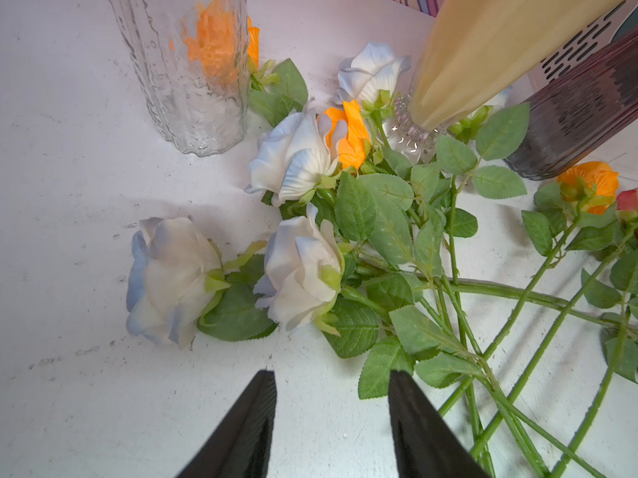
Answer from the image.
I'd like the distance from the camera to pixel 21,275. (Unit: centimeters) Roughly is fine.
About 18 centimeters.
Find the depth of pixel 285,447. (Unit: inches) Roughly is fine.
About 7 inches.
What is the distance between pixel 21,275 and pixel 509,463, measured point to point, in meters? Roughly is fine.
About 0.39 meters.
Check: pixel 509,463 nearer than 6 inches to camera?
No.
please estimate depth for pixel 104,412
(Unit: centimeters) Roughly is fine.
About 17 centimeters.
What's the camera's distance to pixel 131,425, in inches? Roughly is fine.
About 7 inches.
